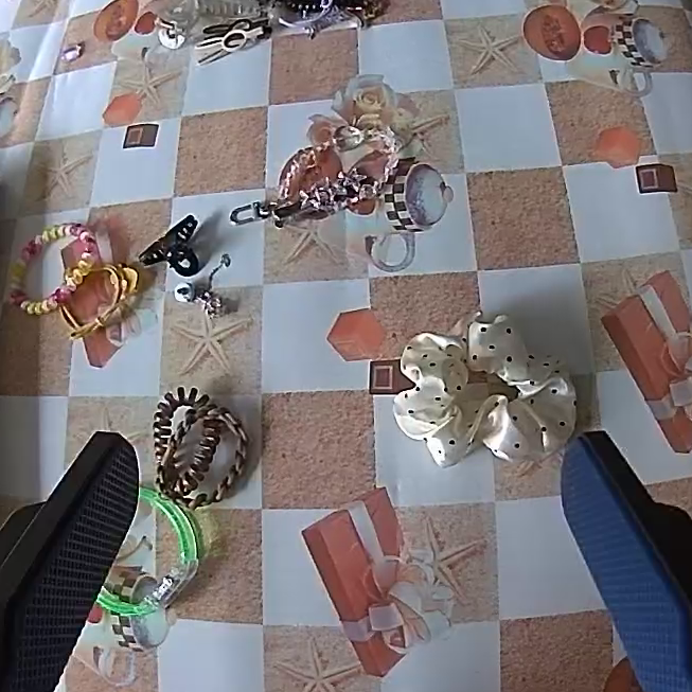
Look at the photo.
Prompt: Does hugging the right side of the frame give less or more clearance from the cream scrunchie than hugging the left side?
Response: less

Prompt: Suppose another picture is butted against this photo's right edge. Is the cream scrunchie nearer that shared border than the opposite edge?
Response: yes

